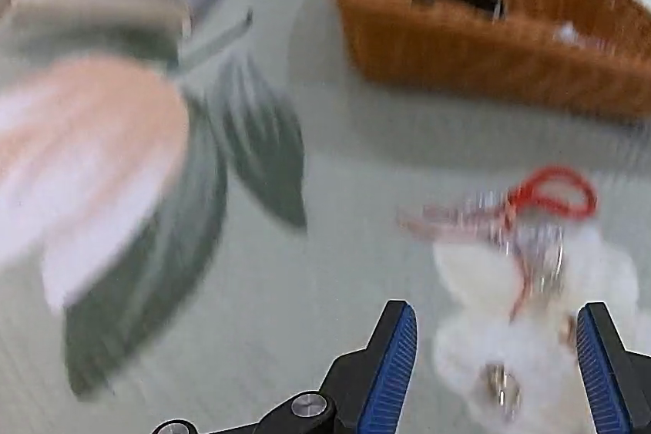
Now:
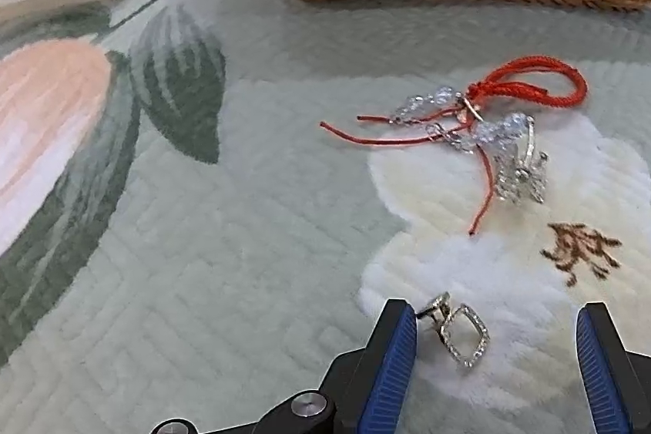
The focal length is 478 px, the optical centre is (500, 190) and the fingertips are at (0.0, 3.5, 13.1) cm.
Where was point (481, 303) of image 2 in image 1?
[516, 372]
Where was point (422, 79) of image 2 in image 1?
[469, 177]
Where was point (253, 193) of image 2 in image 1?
[339, 266]
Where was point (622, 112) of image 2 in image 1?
[621, 223]
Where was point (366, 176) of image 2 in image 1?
[431, 262]
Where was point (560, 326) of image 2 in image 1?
[570, 393]
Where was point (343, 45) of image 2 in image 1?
[402, 131]
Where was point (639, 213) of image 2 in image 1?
[626, 309]
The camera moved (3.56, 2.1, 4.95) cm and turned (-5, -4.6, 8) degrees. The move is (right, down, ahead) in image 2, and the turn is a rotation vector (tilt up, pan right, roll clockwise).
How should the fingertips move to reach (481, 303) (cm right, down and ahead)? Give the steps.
Same point in image 1: (516, 372)
Lens distortion: small
With the camera's turn undone = (516, 372) rotated by (5, 4.6, -8) degrees = (575, 320)
Disparity in x = 575 - 481 = 94 px
Pixels from centre = 575 - 500 = 75 px
Depth = (focal length · move right - pixels from centre · move ahead) / disparity = (478 · 3.56 - 75 · 4.95) / 94 = (1701.68 - 371.25) / 94 = 1330.43 / 94 = 14.2 cm
Right of the camera = (x - centre x) · depth / focal length = (481 - 500) · 14.2 / 478 = -0.6 cm
Down from the camera = (y - centre y) · depth / focal length = (303 - 190) · 14.2 / 478 = 3.4 cm
From the fingertips = (right, down, depth) - fingertips = (-0.6, 3.4, 14.2) - (0.0, 3.5, 13.1) = (-0.6, -0.1, 1.1) cm
Is that point where the fingertips would close? maybe
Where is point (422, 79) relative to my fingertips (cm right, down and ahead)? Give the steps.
Same point in image 1: (469, 177)
Lens distortion: small
With the camera's turn undone = (469, 177) rotated by (5, 4.6, -8) degrees = (503, 137)
Disparity in x = 503 - 422 = 81 px
Pixels from centre = 503 - 500 = 3 px
Depth = (focal length · move right - pixels from centre · move ahead) / disparity = (478 · 3.56 - 3 · 4.95) / 81 = (1701.68 - 14.85) / 81 = 1686.83 / 81 = 20.8 cm
Right of the camera ≈ -3.5 cm
Down from the camera ≈ -5.0 cm
From the fingertips = (right, down, depth) - fingertips = (-3.5, -5.0, 20.8) - (0.0, 3.5, 13.1) = (-3.5, -8.5, 7.7) cm
Is that point where the fingertips would close? no
